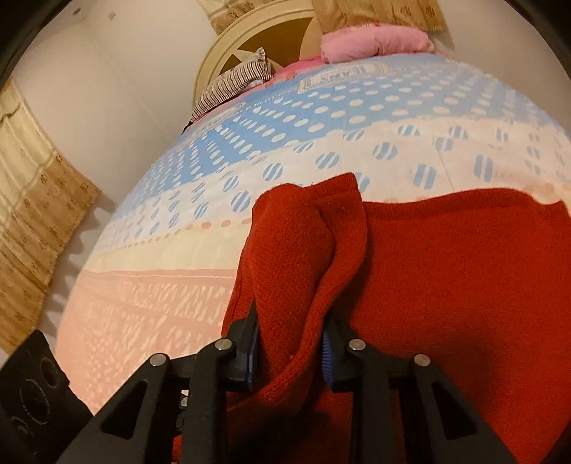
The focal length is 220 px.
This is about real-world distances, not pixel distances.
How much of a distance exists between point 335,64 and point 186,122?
1.363 m

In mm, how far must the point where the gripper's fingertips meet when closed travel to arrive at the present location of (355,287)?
42

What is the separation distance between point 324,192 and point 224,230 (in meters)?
0.153

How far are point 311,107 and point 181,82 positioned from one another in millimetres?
1534

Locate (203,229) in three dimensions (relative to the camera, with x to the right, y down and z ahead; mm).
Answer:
(-107, -21, 272)

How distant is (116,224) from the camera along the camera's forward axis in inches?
22.99

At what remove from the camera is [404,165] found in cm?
18.9

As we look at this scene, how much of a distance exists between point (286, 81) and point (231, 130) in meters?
0.467

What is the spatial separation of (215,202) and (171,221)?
101 mm

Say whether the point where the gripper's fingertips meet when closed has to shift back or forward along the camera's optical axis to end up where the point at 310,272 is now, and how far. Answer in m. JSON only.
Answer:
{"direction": "back", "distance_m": 0.029}

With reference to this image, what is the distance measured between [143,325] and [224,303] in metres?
0.132

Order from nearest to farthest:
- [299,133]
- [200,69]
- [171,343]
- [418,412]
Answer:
1. [418,412]
2. [171,343]
3. [299,133]
4. [200,69]

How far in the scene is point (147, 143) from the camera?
57.79 inches

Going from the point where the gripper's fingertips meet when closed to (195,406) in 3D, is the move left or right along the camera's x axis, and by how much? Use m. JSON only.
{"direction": "left", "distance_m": 0.026}

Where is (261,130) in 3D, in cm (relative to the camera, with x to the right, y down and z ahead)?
(-5.4, -24.5, 42.2)

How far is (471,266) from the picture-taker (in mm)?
94

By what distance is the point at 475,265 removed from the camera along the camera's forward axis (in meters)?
0.093

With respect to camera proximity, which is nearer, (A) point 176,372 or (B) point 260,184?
(A) point 176,372

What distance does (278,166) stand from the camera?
278mm

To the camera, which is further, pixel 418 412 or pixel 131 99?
pixel 131 99

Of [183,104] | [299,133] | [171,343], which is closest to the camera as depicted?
[171,343]

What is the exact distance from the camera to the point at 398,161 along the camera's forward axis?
196mm

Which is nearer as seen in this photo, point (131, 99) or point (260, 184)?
point (260, 184)

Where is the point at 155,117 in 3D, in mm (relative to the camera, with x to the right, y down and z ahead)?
(-1159, -1142, 1454)

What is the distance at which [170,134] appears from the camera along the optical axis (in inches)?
62.86

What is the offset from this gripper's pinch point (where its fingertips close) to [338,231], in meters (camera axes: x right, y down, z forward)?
(0.030, -0.045, 0.001)

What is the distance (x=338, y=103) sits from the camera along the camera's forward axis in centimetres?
36.4
